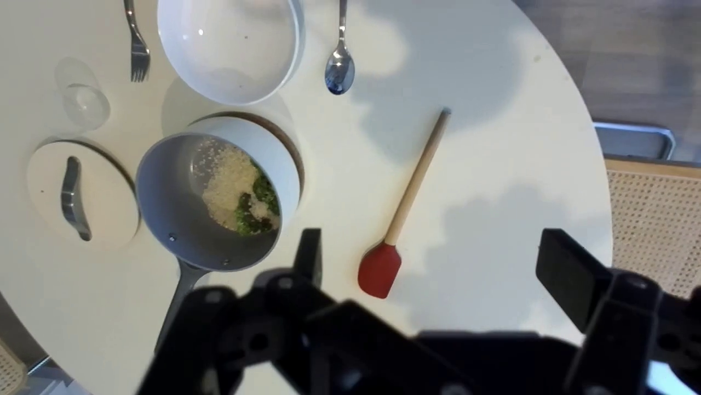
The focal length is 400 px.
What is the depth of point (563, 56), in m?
1.14
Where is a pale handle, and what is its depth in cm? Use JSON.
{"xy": [431, 144], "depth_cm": 55.8}
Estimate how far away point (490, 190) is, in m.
0.58
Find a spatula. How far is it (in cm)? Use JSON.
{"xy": [380, 262], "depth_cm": 63.6}
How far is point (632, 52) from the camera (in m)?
1.12
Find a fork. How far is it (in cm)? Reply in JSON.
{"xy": [139, 50], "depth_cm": 56.5}
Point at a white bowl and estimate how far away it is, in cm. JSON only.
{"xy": [232, 40], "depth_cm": 53.1}
